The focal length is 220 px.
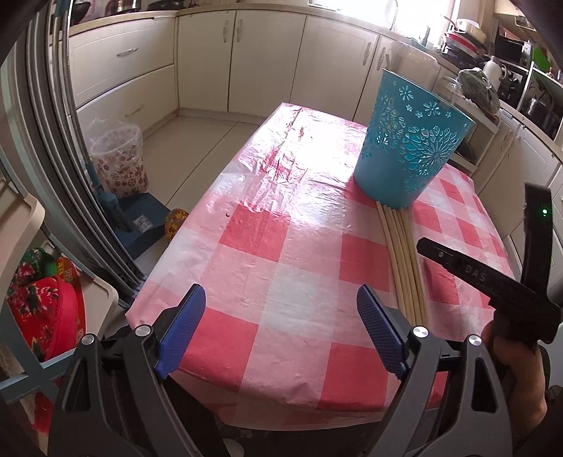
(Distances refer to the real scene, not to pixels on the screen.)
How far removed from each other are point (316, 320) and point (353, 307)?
37mm

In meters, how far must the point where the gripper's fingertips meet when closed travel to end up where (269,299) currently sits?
0.04

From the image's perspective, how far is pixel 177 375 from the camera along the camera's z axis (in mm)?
123

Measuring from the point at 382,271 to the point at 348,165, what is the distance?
180 mm

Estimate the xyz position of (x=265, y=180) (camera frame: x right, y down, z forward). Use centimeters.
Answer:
(-1.7, -5.6, 25.1)

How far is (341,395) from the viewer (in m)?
0.12

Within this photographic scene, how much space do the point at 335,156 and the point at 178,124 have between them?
127.8 centimetres

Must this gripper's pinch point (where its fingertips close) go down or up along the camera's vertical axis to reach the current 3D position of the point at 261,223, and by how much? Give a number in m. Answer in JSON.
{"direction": "up", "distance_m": 0.040}

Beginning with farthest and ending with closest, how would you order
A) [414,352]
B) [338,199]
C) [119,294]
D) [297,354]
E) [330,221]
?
[119,294] > [338,199] > [330,221] > [297,354] > [414,352]

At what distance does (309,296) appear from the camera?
16.9 centimetres

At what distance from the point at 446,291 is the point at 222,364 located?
9.54 inches

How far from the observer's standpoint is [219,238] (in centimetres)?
18.8

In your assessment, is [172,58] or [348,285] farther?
[172,58]

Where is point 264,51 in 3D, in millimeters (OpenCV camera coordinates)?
(-82, -943, 870)

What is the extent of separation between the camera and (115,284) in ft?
1.50

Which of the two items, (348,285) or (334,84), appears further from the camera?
(334,84)

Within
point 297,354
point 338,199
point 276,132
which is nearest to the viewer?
point 297,354

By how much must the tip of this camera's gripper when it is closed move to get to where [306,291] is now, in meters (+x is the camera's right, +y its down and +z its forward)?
(0.022, 0.017, 0.041)

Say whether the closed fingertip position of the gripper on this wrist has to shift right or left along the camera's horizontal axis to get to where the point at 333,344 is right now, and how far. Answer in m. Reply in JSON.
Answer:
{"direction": "right", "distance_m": 0.041}

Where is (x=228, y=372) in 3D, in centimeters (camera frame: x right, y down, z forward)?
(-3.5, 9.7, 11.9)

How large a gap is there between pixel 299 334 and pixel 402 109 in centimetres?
23.0

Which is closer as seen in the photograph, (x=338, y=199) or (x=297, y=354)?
(x=297, y=354)

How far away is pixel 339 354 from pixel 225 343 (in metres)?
0.08

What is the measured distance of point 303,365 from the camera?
5.16 inches

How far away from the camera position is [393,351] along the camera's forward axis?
0.221ft

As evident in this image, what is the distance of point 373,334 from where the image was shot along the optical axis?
0.09 m

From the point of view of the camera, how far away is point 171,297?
0.14 m
